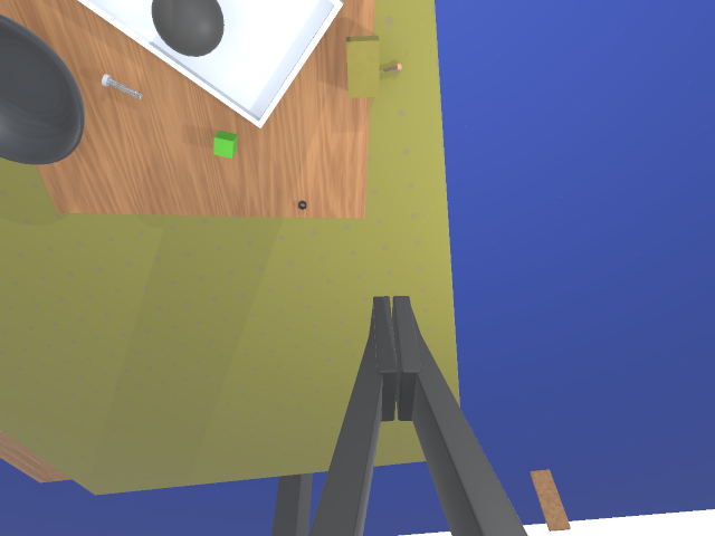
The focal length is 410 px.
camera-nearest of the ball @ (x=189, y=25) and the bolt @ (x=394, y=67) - the ball
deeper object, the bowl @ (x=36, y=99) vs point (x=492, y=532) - the bowl @ (x=36, y=99)
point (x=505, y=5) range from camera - 47 inches
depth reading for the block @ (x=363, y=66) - 16 inches
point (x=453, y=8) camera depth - 47 inches
